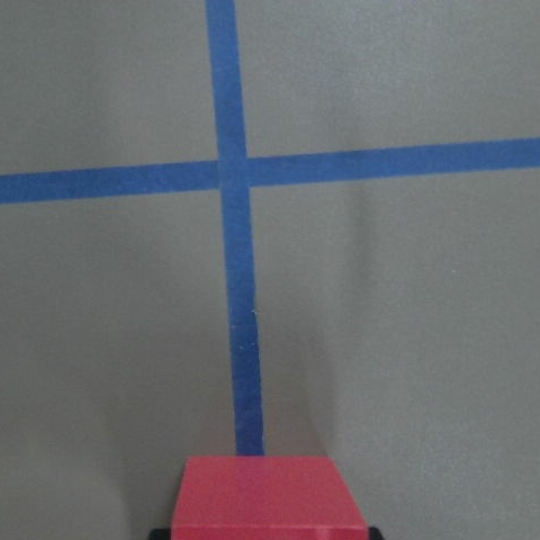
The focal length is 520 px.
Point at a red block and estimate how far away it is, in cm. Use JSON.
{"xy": [278, 497], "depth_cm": 14.9}
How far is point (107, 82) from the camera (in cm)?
18.2
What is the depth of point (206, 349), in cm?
18.2
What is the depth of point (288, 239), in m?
0.18
